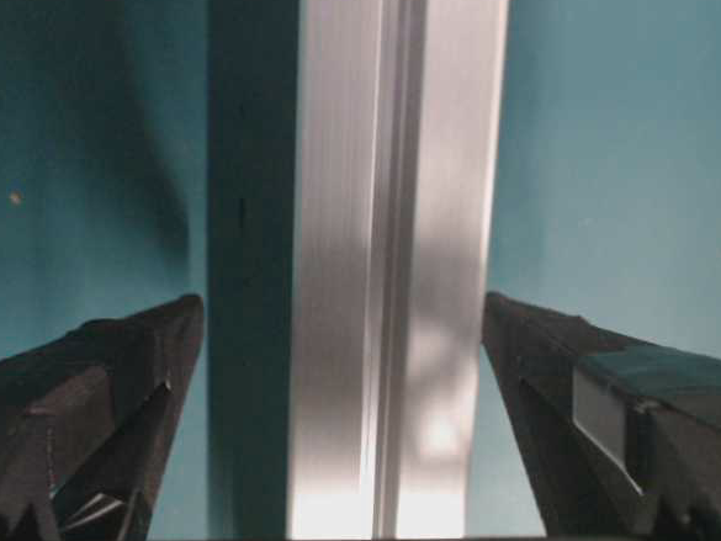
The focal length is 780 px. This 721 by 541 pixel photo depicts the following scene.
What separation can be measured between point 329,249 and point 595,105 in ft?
0.261

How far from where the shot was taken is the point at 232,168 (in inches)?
6.63

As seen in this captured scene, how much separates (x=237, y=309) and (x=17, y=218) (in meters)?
0.052

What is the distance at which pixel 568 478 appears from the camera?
0.129 metres

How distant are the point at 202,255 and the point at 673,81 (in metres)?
0.108

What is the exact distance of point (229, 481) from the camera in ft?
0.616

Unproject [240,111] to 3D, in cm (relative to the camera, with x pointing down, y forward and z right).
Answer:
(-3.4, 16.6, -2.5)

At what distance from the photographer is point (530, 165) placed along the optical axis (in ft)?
0.563

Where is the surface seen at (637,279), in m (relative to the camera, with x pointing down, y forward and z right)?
(0.002, 0.179, 0.063)

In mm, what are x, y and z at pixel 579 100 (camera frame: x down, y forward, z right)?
(-36, 169, 47)

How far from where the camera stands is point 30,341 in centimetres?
17.6

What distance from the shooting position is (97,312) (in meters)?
0.175

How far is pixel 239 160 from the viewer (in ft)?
0.551

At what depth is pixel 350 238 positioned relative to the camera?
0.399ft

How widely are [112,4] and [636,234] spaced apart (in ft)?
0.403

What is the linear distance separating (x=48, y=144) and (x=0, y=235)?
0.93 inches

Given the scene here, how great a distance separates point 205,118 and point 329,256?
0.197 feet

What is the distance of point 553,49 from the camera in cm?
16.6
